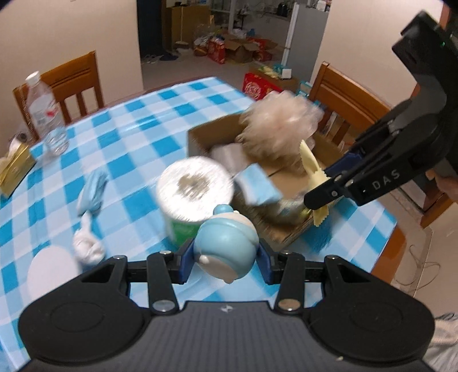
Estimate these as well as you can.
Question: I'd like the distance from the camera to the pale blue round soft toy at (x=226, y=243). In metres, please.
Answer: 0.122 metres

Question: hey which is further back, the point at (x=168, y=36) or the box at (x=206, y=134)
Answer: the point at (x=168, y=36)

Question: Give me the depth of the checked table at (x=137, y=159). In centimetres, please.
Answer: 42.5 centimetres

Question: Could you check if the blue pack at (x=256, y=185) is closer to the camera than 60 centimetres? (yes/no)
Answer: yes

